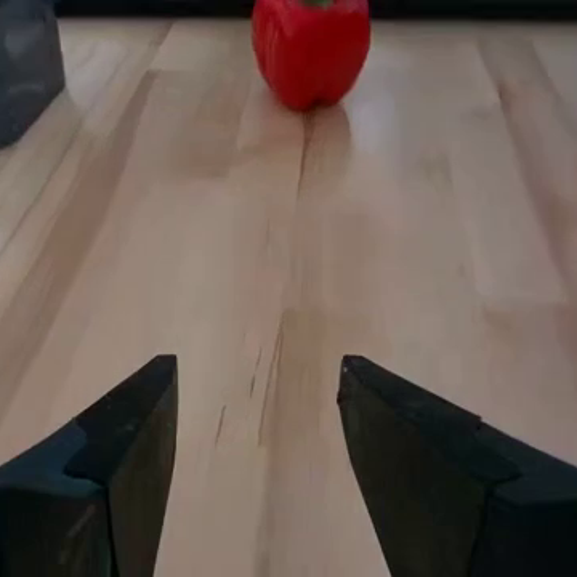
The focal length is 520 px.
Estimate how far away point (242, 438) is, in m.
0.207
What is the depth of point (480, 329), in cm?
23.7
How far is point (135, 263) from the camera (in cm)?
27.9
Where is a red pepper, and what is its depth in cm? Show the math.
Location: (313, 32)
Edges: (257, 55), (366, 55)
Size in pixels = 366 - 257 = 109 px
True size ≈ 7.4 cm
Distance from the camera = focal length * true size / size in pixels = 520 * 7.4 / 109 = 35.3 cm
